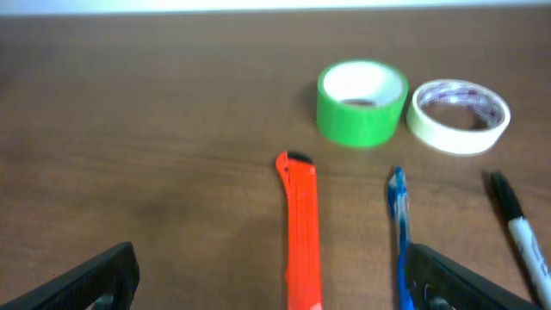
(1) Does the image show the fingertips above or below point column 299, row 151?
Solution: below
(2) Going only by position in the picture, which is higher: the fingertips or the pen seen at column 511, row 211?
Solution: the pen seen at column 511, row 211
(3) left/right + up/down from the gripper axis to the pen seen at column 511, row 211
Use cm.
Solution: 19.1 cm to the right, 6.3 cm down
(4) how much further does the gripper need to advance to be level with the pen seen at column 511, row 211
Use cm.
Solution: around 11.2 cm
